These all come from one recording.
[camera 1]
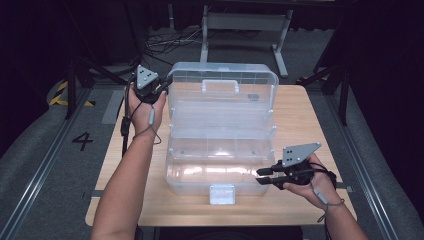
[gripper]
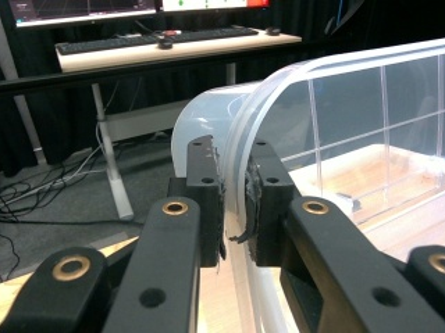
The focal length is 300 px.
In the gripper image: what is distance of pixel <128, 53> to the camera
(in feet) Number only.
3.8
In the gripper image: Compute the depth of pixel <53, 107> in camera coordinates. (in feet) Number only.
5.8
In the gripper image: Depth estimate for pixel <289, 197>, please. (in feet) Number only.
0.3
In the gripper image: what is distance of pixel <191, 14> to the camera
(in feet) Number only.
5.1
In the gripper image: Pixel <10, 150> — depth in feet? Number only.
5.7
